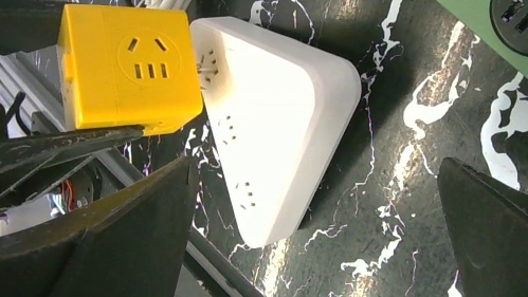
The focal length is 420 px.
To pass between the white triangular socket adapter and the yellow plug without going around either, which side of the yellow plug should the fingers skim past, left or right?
Right.
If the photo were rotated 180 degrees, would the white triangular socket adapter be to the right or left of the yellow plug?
Left.
